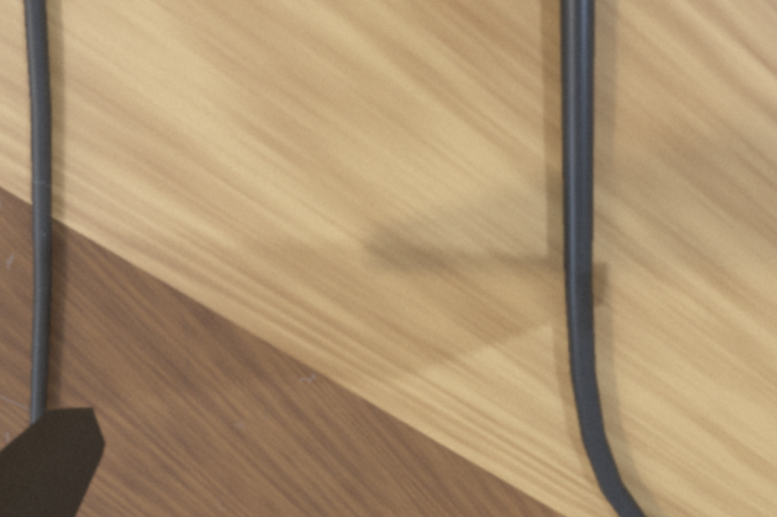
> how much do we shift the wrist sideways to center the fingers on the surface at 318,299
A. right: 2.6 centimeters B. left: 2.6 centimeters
B.
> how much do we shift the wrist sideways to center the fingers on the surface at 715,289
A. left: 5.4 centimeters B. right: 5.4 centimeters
B.
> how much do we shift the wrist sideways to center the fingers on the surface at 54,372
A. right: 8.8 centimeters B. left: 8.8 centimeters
B.
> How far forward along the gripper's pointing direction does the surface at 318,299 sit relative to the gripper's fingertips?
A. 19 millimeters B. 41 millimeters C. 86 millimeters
B.
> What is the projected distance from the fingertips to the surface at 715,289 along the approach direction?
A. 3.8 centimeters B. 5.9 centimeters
A.
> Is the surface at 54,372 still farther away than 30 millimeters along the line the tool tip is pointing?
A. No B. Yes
B.
